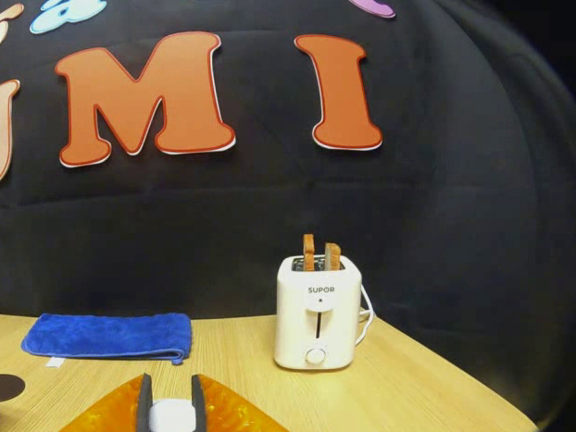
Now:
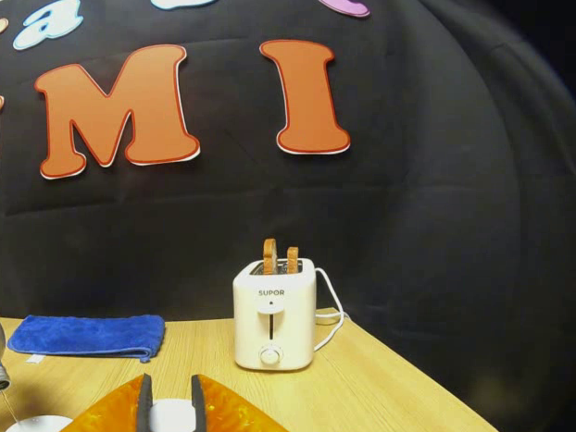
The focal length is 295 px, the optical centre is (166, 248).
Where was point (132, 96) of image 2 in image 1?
[163, 82]
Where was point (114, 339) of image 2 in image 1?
[141, 339]
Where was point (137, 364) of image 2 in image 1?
[169, 367]
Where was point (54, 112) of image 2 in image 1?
[76, 96]
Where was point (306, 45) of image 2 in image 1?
[340, 42]
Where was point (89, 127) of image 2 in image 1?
[115, 112]
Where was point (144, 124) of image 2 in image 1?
[176, 111]
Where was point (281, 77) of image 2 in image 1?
[317, 71]
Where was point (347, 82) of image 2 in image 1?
[378, 80]
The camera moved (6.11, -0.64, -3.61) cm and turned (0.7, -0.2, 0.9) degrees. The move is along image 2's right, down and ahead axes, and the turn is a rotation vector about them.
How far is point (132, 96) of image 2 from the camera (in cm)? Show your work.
Same point in image 1: (163, 82)
Lens distortion: too large to triangulate
Depth ~ 56.1 cm
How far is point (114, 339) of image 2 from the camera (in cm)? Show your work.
Same point in image 1: (141, 339)
Lens distortion: too large to triangulate
Depth ~ 57.3 cm
